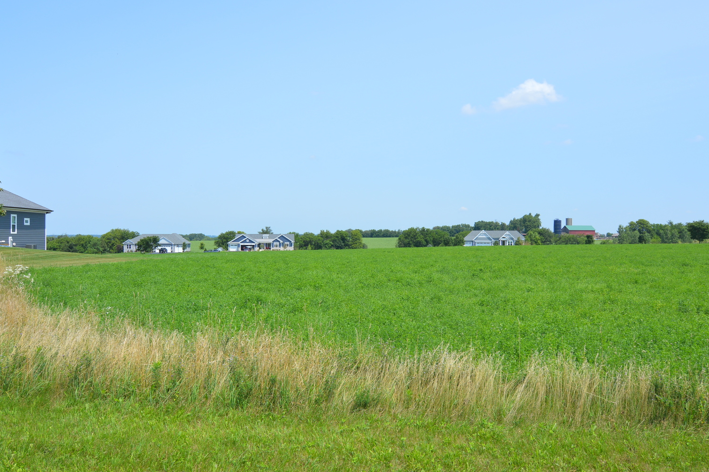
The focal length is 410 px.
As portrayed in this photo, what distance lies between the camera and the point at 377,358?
741 cm

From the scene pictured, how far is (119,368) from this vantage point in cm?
646

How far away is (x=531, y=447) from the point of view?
459 cm

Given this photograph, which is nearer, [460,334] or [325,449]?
[325,449]

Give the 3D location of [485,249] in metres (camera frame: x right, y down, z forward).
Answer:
(16.38, 1.69, 51.13)

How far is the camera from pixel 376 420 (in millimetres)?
5299

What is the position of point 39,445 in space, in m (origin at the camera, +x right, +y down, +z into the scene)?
(-3.40, 2.26, 4.43)

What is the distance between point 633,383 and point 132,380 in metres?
7.38

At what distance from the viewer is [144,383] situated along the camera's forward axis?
6.19m

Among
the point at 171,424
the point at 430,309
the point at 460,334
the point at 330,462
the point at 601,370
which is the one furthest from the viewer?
the point at 430,309

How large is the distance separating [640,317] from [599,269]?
1417cm

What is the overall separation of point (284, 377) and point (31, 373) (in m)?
3.91

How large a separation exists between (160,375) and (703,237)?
101m

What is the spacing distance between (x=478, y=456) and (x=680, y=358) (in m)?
6.76

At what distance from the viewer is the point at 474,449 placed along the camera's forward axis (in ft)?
14.8

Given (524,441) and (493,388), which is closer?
(524,441)

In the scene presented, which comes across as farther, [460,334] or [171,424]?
[460,334]

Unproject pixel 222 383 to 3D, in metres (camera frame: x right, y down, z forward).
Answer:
(-1.92, 2.15, 5.97)

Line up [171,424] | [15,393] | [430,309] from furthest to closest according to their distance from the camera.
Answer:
[430,309], [15,393], [171,424]

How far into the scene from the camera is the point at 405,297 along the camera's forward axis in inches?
627

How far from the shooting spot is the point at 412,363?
704 cm

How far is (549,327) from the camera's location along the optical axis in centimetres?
1111

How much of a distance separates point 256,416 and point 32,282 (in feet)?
58.7
